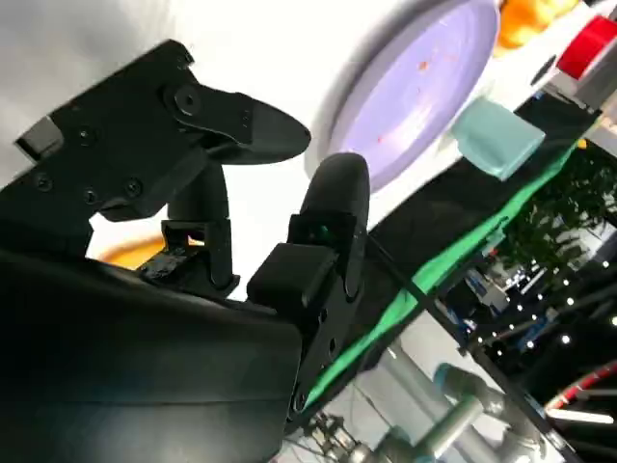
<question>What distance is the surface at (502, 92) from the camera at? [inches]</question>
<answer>21.9 inches</answer>
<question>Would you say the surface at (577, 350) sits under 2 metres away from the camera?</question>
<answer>no</answer>
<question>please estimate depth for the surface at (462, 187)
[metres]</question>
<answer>0.943 metres</answer>
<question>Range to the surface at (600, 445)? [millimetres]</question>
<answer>3109 millimetres</answer>
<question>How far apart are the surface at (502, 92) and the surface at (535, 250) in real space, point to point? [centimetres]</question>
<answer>325.5 centimetres</answer>
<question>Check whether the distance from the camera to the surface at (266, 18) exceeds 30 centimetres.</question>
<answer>no</answer>
